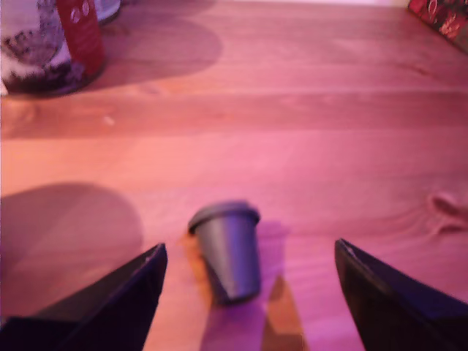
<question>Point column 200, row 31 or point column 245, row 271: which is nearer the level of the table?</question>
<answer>point column 200, row 31</answer>
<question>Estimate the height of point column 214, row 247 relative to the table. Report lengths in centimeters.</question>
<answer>2.6 cm</answer>
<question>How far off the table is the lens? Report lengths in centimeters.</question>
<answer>15.8 cm</answer>
